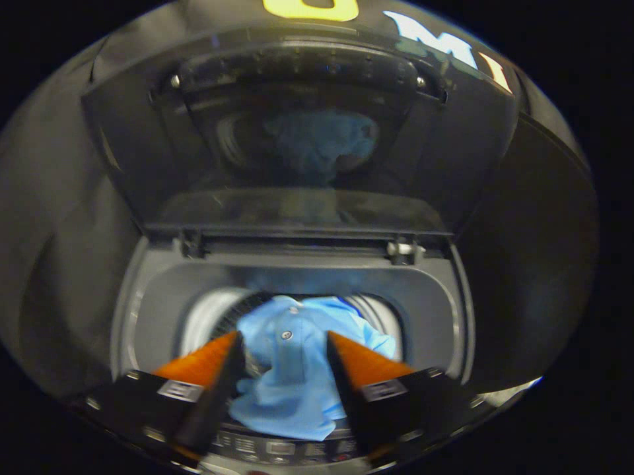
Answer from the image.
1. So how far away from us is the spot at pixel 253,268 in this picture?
approx. 19.9 cm
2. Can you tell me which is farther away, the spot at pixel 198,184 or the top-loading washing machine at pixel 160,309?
the spot at pixel 198,184
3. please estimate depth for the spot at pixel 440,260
approx. 23.1 cm
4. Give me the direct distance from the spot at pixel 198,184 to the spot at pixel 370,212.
approx. 20.2 cm
